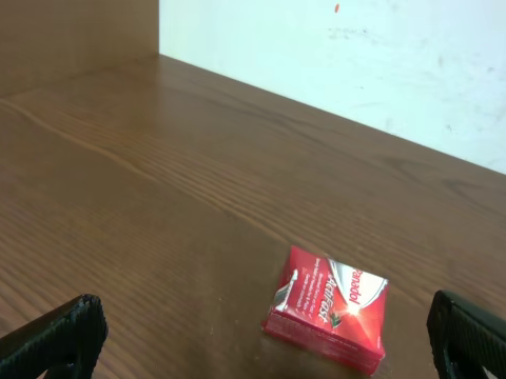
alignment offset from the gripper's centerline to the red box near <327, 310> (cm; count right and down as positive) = [5.0, 11.5]
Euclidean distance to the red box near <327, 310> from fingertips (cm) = 16.9
